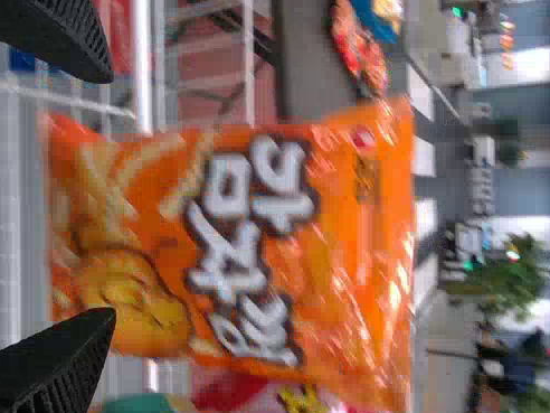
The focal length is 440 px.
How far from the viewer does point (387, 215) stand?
0.222 metres

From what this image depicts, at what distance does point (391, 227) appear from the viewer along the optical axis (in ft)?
0.727

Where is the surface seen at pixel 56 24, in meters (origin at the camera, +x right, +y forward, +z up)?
(-0.061, 0.123, 0.051)

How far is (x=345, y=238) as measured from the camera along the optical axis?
216 millimetres

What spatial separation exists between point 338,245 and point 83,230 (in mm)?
138

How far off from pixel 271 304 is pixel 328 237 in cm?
4.4

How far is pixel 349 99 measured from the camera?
1.277 m

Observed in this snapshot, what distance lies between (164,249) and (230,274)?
3.7 centimetres

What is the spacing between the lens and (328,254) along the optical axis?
0.216 meters

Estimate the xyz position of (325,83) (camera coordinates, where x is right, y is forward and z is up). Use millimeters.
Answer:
(133, 1140, 323)

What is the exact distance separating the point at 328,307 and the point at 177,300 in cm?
8.0

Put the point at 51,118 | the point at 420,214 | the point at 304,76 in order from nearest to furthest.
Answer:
the point at 51,118
the point at 304,76
the point at 420,214

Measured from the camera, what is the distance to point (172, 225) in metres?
0.229

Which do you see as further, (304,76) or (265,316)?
(304,76)

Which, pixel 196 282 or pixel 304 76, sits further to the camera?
pixel 304 76

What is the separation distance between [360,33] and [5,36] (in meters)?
1.274

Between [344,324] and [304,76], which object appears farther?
[304,76]

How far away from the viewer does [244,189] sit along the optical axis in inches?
8.74

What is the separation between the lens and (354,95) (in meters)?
1.312

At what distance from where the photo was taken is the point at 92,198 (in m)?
0.242

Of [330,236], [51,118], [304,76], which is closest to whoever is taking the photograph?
[330,236]

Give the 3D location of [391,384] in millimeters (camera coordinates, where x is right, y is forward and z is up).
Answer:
(58, 219, -89)

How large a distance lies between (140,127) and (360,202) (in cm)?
19.5
